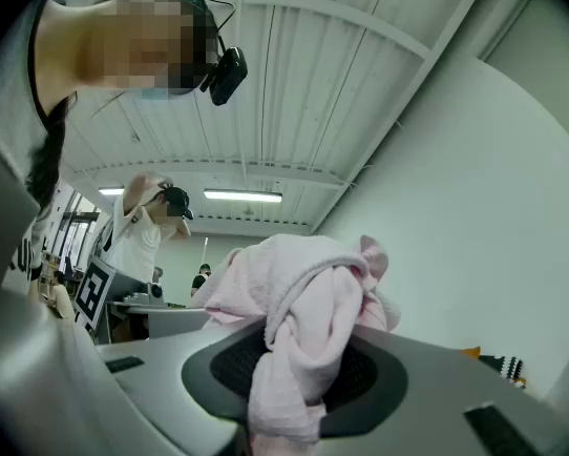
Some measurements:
More than 7 m between the camera and the spot at pixel (337, 211)?
Answer: no
I want the one farther from the camera, the spot at pixel (206, 193) or the spot at pixel (189, 129).
Answer: the spot at pixel (206, 193)
Can you tell how far the spot at pixel (250, 168) is from the camera?
Answer: approximately 2.25 m
I'd like to know which is nearer the camera: the spot at pixel (318, 213) or the spot at pixel (335, 124).
Answer: the spot at pixel (335, 124)
how far between the spot at pixel (318, 213) and the spot at pixel (335, 124)
Answer: approximately 2.19 m
Give me the range from the camera to the spot at pixel (411, 244).
Answer: approximately 1.13 m
